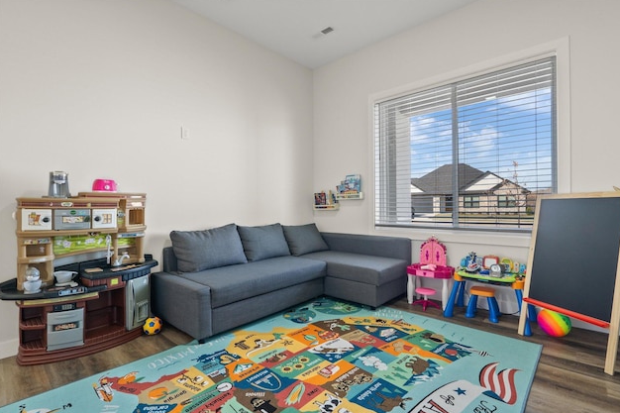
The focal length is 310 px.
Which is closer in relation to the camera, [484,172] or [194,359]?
[194,359]

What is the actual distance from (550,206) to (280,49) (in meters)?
3.36

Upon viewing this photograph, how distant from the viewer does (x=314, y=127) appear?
453 centimetres

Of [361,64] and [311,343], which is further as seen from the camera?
[361,64]

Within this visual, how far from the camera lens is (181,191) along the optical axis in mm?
3074

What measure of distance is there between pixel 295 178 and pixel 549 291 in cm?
298

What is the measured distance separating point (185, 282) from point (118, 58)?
77.7 inches

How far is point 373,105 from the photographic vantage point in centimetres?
384

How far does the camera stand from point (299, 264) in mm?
3100

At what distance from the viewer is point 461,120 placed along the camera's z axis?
125 inches

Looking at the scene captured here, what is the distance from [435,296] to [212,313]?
2286 millimetres

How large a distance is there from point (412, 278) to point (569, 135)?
6.00 ft

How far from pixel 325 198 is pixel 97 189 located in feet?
8.75

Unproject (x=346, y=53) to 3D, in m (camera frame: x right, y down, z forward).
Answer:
(0.47, -1.99, 4.04)

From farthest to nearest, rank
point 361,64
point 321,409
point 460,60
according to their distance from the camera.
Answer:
point 361,64
point 460,60
point 321,409

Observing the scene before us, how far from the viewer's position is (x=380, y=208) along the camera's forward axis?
3852 millimetres

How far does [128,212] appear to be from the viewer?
2492 millimetres

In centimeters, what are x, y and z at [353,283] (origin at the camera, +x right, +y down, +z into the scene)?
(43, 76, 307)

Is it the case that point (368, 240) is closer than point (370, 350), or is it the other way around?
point (370, 350)

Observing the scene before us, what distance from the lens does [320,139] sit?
445cm

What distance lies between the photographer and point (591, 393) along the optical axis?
1.66m

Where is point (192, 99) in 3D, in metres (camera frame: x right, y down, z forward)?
(-1.20, -1.09, 3.17)

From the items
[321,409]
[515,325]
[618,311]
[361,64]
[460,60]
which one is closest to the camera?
[321,409]
